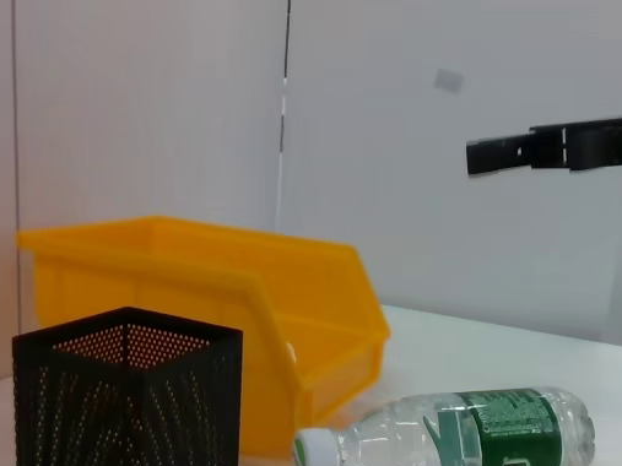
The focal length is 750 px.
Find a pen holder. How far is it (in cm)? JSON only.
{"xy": [130, 454], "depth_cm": 30.5}
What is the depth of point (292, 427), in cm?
44.2
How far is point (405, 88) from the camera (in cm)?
85.4
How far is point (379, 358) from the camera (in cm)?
54.4
